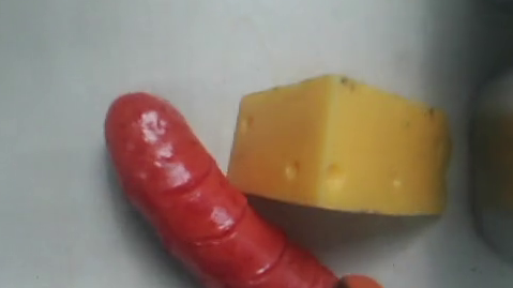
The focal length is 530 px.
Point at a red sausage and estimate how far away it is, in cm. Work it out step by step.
Position in the image: (210, 230)
Endpoints: (178, 258), (244, 195)
Apparent span = √((244 − 178)² + (258 − 195)²) = 91 px
Real span ≈ 2.7 cm
Distance = focal length × real span ÷ apparent span = 530 × 2.7 ÷ 91 = 15.7 cm
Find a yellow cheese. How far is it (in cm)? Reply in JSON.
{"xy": [344, 145], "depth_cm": 13.9}
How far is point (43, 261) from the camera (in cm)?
16.8
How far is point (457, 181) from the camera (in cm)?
17.6
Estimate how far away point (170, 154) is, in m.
0.151
